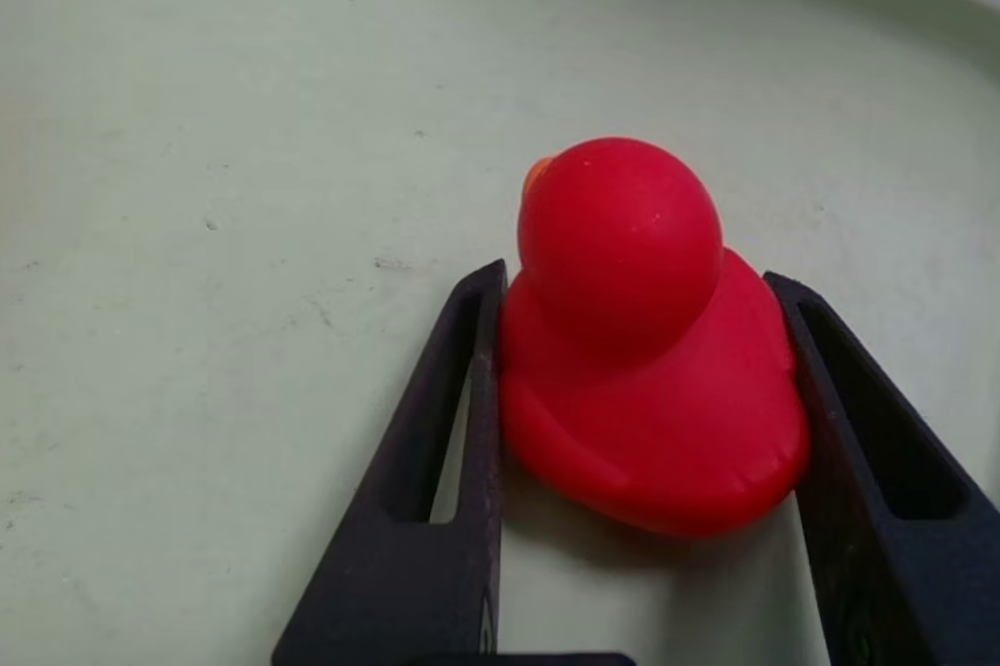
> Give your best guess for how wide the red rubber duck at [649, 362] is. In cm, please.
4.5 cm
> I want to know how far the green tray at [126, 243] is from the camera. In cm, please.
12.8 cm
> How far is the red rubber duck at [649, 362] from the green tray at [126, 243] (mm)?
93 mm
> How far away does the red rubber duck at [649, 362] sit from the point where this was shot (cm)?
10.5 cm
